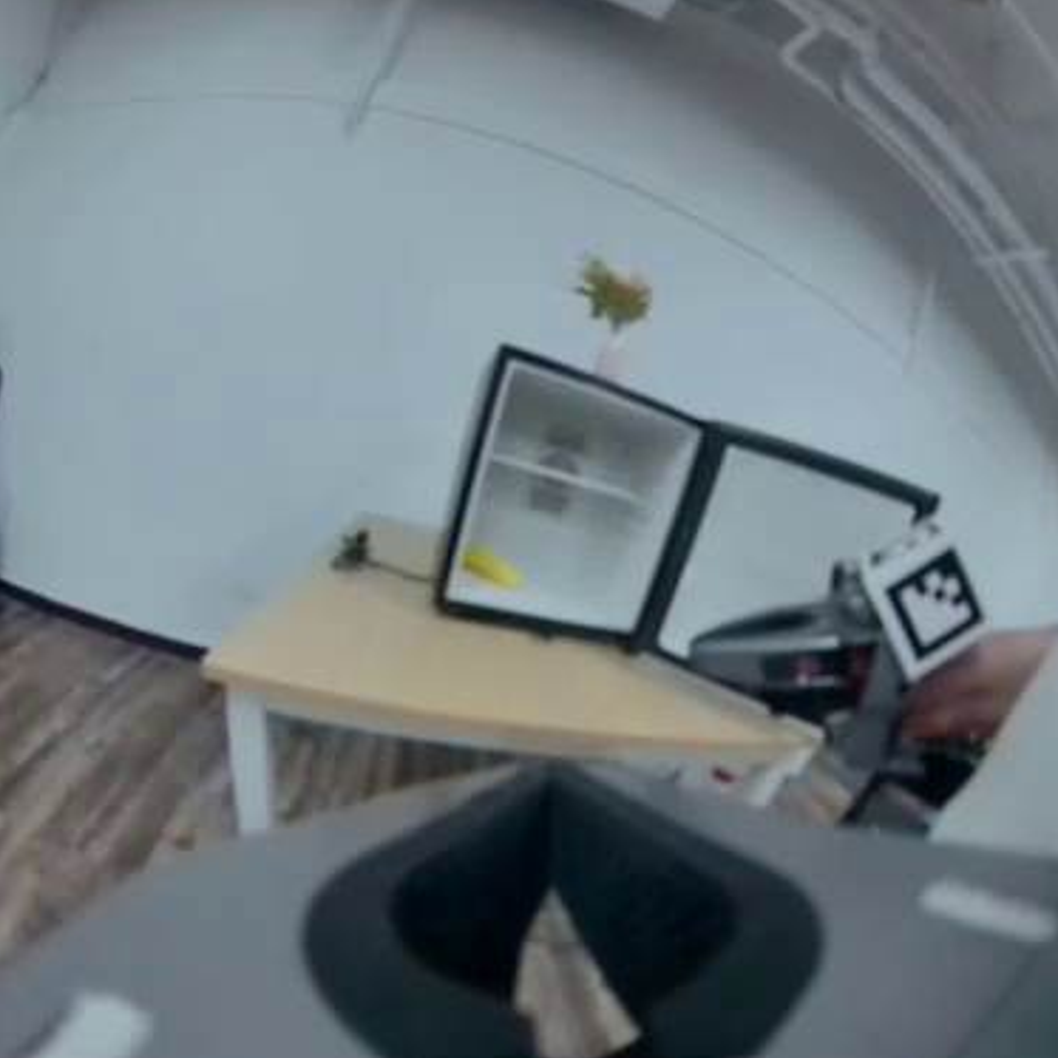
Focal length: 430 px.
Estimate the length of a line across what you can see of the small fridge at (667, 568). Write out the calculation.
Real span ≈ 44.2 cm
Edges: (641, 648), (715, 424)
Span in pixels = √((715 − 641)² + (648 − 424)²) = 236 px
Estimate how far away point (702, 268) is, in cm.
138.6
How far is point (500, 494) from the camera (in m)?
0.920
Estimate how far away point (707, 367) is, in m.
1.487
